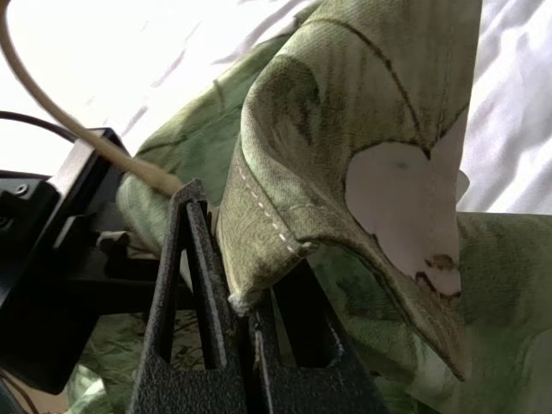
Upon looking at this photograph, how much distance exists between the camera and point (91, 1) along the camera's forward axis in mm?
634

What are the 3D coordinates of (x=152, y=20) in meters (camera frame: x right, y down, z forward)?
(-0.134, -0.203, 0.593)

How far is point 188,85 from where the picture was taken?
21.92 inches

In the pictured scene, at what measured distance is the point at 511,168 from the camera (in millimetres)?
427

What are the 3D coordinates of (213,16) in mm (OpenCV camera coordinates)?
(-65, -193, 562)

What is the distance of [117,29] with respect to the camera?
23.99 inches

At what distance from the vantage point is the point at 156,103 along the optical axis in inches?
22.28

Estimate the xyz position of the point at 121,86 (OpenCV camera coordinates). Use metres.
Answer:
(-0.169, -0.132, 0.590)

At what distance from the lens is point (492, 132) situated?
0.437 m

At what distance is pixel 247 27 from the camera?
1.780 ft

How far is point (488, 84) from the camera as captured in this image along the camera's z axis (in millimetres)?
445

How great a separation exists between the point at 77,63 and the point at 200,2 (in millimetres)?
166

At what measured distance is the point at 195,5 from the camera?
0.574 meters
